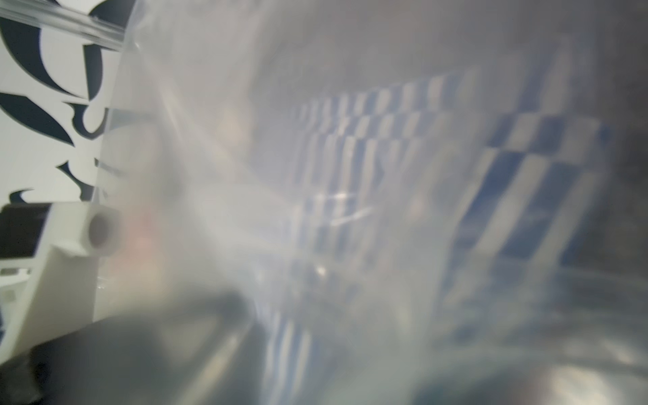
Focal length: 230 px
Question: How far from the camera would you say the spot at pixel (81, 167) is in inches? Just the number.
Answer: 19

Question: How far from the camera would you say the spot at pixel (63, 81) is in inches? Just the number.
Answer: 18

Question: How far from the camera would you say the spot at pixel (112, 83) is in inches? Just the number.
Answer: 20

Question: How far from the camera would you say the spot at pixel (345, 340) is in inches? Just the number.
Answer: 4

Question: How far from the camera would you say the spot at pixel (78, 140) is in inches? Just the number.
Answer: 19

Question: How far from the camera would you say the spot at pixel (278, 384) is in inches? Just the number.
Answer: 3

Question: From the spot at pixel (345, 340), how far is the spot at pixel (63, 81) in inches? Just the number.
Answer: 28

Question: What distance is the spot at pixel (291, 344) from the camera at in inches? Just the number.
Answer: 8

